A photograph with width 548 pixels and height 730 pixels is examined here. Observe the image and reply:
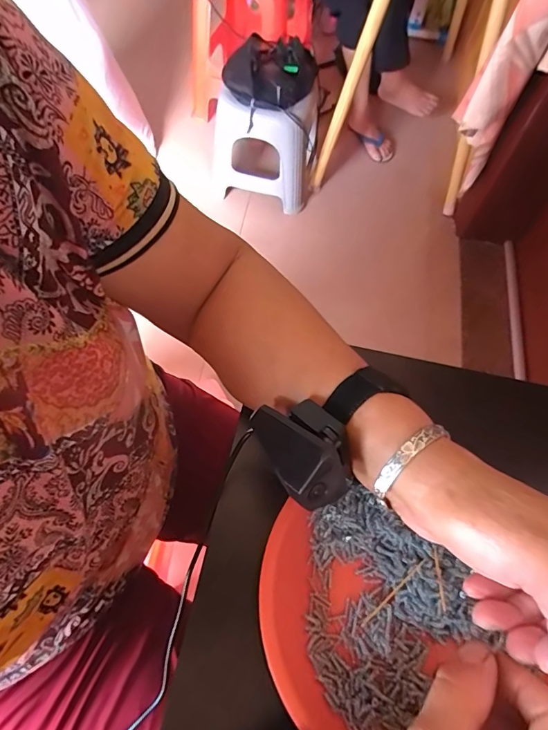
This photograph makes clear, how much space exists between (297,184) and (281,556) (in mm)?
1265

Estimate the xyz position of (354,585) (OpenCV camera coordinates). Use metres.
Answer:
(0.054, 0.147, 0.290)

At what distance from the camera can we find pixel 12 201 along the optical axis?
0.195m

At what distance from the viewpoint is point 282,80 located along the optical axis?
1.196 metres

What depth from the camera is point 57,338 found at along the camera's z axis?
234 mm

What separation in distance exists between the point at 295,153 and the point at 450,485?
123.0cm

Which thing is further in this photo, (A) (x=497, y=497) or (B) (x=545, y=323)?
(B) (x=545, y=323)

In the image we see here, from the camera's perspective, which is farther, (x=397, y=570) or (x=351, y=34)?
(x=351, y=34)

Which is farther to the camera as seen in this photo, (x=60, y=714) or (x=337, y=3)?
(x=337, y=3)

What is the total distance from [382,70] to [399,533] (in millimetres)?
1663

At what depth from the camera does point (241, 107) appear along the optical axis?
1.174 metres

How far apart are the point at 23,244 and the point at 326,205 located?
1538 mm

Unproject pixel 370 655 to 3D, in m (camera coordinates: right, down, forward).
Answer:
(0.060, 0.180, 0.270)

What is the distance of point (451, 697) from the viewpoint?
0.659ft

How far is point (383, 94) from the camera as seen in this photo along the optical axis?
1.561 meters

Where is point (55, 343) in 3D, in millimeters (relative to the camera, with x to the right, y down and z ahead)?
(-118, -12, 235)

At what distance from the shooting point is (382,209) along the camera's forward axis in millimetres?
1547

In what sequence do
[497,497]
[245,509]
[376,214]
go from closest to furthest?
[497,497] < [245,509] < [376,214]

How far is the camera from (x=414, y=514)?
219 millimetres

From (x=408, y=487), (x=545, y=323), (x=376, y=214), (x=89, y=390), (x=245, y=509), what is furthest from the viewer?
(x=376, y=214)

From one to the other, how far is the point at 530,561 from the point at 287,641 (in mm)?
155

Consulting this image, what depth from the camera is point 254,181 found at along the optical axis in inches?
54.28

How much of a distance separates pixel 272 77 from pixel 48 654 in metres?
1.326
